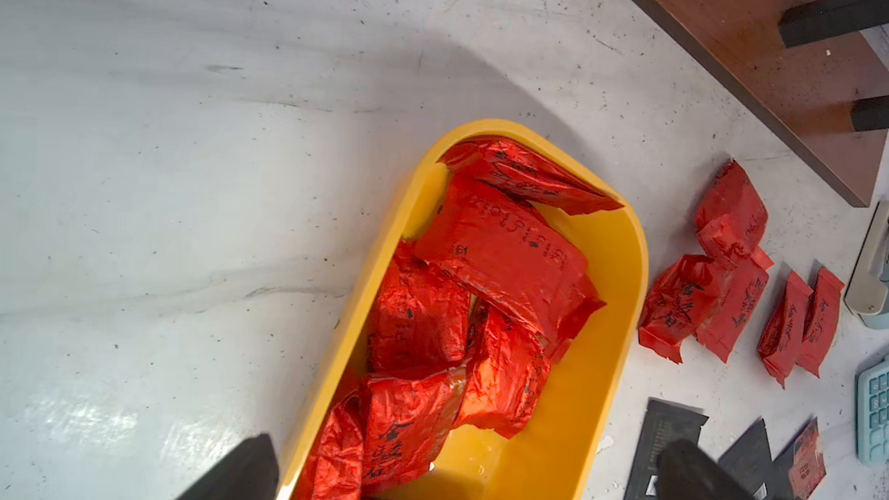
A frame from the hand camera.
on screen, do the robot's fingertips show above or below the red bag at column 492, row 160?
Below
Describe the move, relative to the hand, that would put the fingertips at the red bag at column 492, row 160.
Right: 1.1 cm, up: 1.6 cm and forward: 14.7 cm
